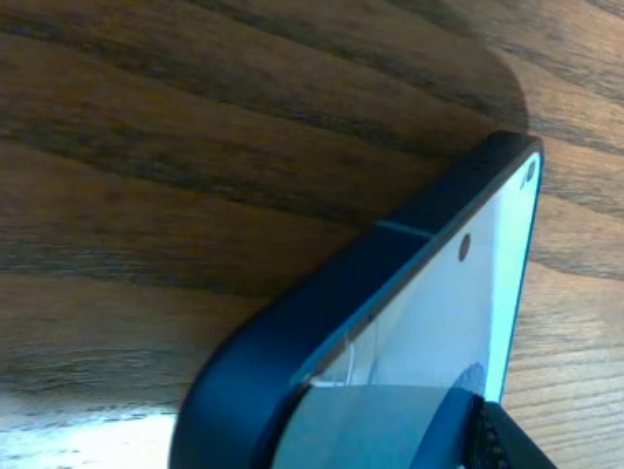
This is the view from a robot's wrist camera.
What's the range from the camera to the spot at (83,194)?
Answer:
72 mm
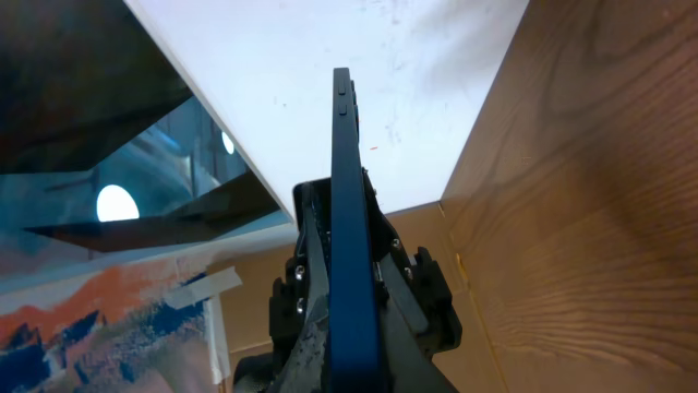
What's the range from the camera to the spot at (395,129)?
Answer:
521 mm
